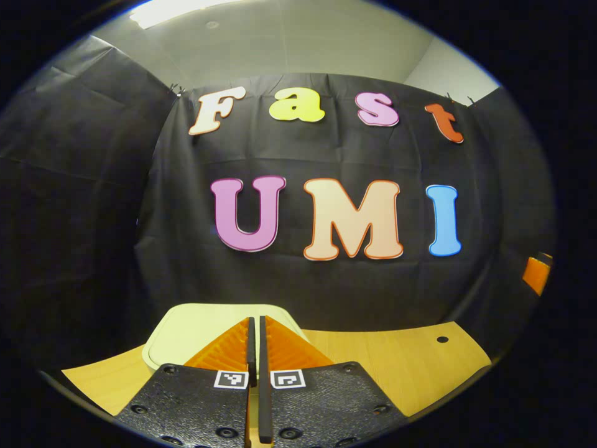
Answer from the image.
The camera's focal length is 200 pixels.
The distance from the camera to the spot at pixel [280, 286] is 0.697 m.
The spot at pixel [328, 238] has a depth from the camera of 0.661 m.
The z-distance from the camera to the spot at pixel [352, 170] is 0.668 m.
The spot at pixel [225, 247] sits 0.716 m from the camera.
The camera is separated from the spot at pixel [202, 266] by 0.744 m.
